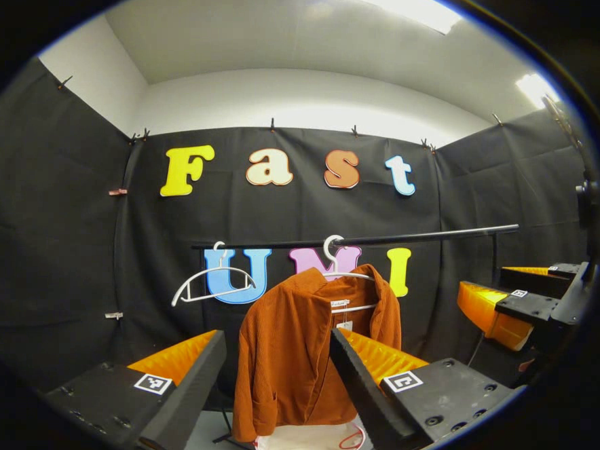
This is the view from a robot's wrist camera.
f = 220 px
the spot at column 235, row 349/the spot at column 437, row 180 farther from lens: spot at column 437, row 180
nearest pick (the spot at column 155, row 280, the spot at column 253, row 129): spot at column 155, row 280
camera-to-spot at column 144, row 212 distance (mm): 932
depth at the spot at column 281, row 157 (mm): 1125
